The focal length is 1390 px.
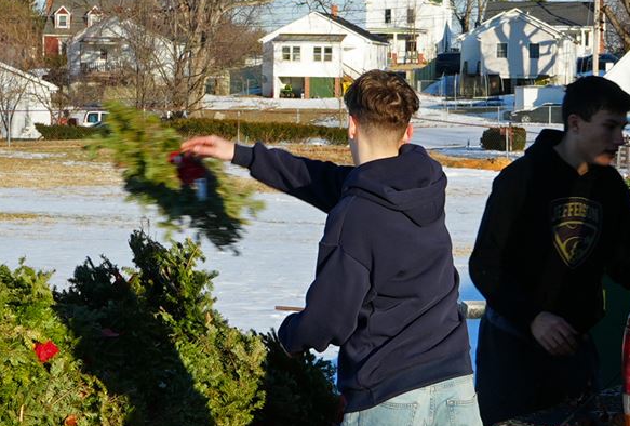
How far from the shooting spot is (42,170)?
38770mm

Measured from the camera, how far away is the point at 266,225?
22.3m

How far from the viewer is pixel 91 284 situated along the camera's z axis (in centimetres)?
590

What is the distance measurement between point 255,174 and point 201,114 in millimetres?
56679

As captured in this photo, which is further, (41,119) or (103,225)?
(41,119)

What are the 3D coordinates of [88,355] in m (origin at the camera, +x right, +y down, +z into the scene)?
(-0.88, 0.55, 5.35)

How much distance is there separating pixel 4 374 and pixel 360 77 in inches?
68.7

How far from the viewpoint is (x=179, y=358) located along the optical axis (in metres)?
5.45

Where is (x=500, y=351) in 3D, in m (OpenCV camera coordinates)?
(0.67, 0.51, 5.17)

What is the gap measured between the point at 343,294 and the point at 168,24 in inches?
2247

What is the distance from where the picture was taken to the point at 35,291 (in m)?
5.21

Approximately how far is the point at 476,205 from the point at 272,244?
372 inches

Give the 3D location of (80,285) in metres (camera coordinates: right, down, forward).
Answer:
(-1.01, 0.31, 5.93)

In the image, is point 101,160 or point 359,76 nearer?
point 359,76

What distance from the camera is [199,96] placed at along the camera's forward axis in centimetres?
6238

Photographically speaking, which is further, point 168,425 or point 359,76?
point 168,425

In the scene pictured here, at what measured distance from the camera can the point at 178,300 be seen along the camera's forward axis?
5757 mm

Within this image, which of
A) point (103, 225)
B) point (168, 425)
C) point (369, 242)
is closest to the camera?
point (369, 242)

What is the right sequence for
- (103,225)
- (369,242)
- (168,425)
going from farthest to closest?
(103,225) > (168,425) > (369,242)

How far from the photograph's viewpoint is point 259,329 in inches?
438

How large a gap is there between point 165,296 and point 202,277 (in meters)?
0.17

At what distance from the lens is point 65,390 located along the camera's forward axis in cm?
495

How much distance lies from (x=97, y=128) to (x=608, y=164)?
2.00 metres
